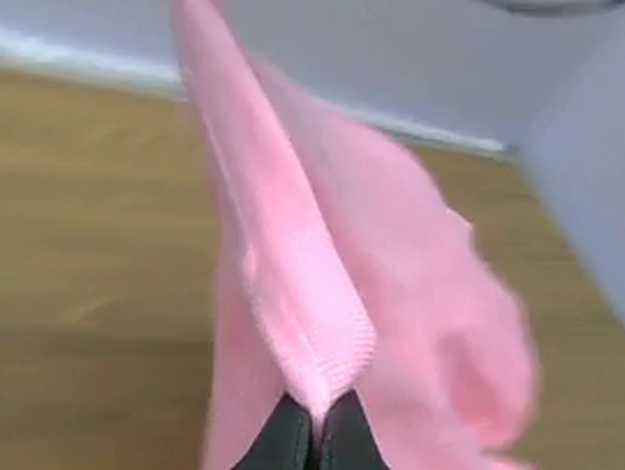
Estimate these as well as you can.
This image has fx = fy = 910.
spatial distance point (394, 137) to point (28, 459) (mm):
551
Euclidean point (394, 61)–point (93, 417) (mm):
524
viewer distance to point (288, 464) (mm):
108
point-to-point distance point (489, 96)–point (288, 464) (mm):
917
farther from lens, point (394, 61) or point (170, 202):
point (394, 61)
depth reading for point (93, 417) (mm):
495
